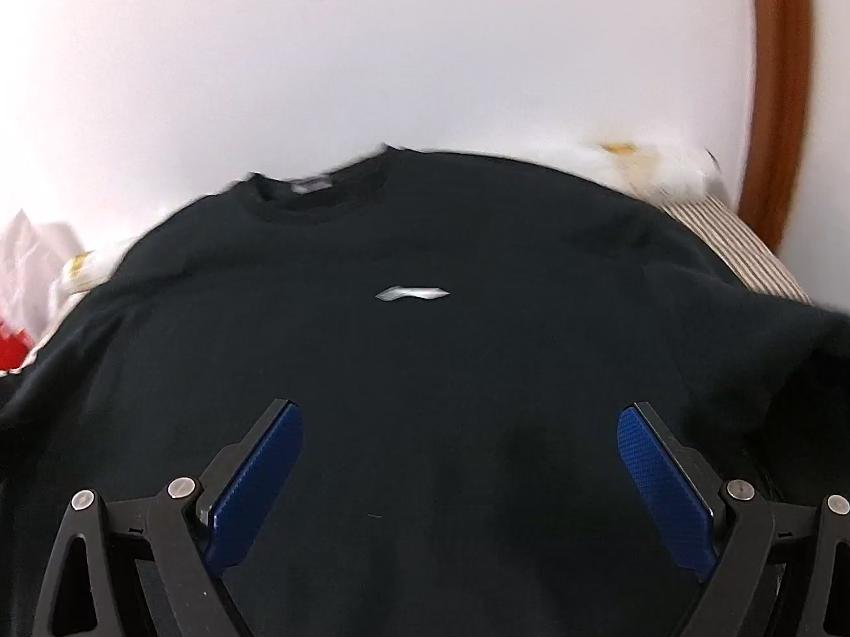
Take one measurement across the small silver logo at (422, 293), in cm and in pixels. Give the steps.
Actual span ≈ 5.1 cm
Opposite edges: (377, 293), (448, 293)
Span in pixels = 448 - 377 = 71 px
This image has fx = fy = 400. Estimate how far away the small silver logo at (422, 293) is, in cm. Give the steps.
Distance from the camera = focal length × actual span / span in pixels = 400 × 5.1 / 71 = 28.7 cm
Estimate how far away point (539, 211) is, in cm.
29.4
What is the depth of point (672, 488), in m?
0.074
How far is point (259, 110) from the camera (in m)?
0.369
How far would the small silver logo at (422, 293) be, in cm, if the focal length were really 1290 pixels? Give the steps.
Distance from the camera = focal length × actual span / span in pixels = 1290 × 5.1 / 71 = 92.7 cm
